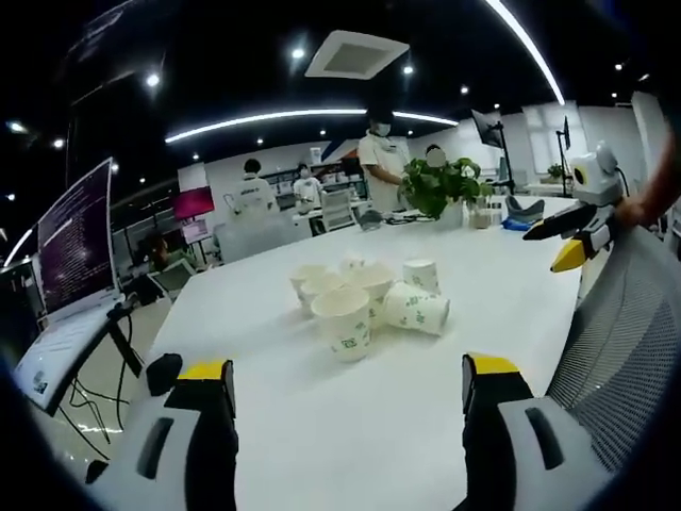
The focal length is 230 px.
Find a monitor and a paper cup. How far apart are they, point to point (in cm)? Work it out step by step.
Monitor: pixel (193, 202), depth ≈ 292.0 cm
Paper cup: pixel (348, 332), depth ≈ 26.1 cm
Gap across the image ≈ 260.1 cm
Depth gap = 292.0 − 26.1 = 265.9 cm
Distance = √(gap across the image² + depth gap²) = √(260.1² + 265.9²) = 372.0 cm
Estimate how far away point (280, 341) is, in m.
0.357
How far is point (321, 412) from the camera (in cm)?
20.3
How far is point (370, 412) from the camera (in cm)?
19.4
